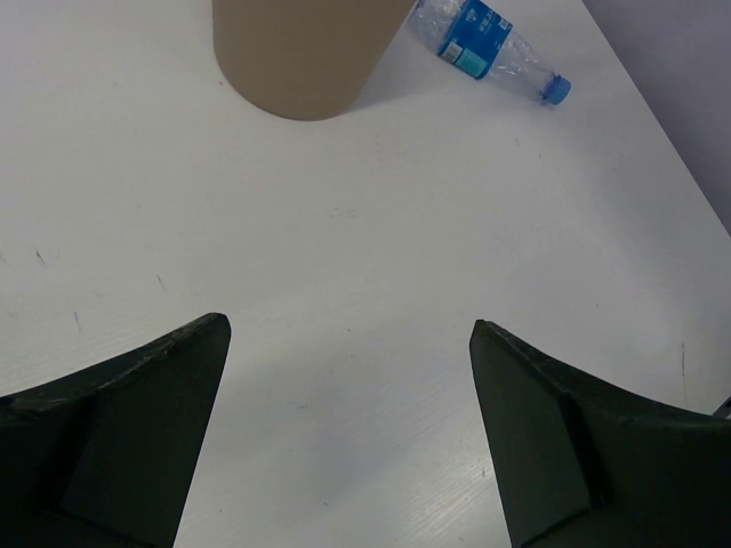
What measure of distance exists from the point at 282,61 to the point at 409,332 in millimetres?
259

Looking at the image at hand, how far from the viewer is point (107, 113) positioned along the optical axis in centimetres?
38.5

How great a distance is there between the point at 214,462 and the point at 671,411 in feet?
1.081

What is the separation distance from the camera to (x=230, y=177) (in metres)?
0.407

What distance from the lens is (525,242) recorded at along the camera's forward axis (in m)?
0.507

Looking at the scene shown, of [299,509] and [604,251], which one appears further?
[604,251]

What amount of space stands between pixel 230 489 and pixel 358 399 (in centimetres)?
12.2

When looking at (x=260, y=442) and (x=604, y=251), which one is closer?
(x=260, y=442)

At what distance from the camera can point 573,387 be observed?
8.7 centimetres

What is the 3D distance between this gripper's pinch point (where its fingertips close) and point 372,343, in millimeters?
261

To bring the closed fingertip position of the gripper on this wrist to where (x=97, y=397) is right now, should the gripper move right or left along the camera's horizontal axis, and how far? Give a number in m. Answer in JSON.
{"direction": "left", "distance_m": 0.042}

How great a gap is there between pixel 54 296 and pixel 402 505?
319 millimetres

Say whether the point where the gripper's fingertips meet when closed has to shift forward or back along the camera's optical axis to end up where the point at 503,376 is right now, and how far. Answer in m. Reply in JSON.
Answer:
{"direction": "back", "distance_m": 0.035}

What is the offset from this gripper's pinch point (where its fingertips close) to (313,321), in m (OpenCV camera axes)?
(-0.040, 0.021, 0.245)

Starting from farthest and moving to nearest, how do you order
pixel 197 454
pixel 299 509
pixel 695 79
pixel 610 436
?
pixel 695 79, pixel 299 509, pixel 197 454, pixel 610 436

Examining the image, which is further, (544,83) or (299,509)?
(544,83)

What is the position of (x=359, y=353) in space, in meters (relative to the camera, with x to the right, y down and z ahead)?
(-0.006, 0.067, 0.400)

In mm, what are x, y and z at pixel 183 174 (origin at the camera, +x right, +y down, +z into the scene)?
(-160, -92, 393)

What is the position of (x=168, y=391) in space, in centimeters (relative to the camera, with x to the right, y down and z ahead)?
(-4.7, 2.7, 10.7)

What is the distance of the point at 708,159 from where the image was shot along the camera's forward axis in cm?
66.6

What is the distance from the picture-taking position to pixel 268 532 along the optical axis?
0.333m

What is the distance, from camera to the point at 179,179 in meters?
0.390

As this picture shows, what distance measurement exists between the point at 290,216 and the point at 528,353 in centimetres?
33.5

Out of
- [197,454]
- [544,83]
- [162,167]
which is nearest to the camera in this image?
[197,454]

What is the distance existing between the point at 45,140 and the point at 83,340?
0.170 m

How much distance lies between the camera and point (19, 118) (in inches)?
14.13

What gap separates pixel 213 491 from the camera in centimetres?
32.9
